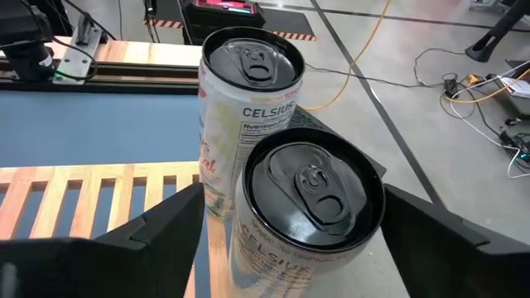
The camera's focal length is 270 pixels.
Operator: Measure the gap from the fingertips to the can located at (251, 69). (Unit: inches) No need to be exact.
Robot: 3 inches.
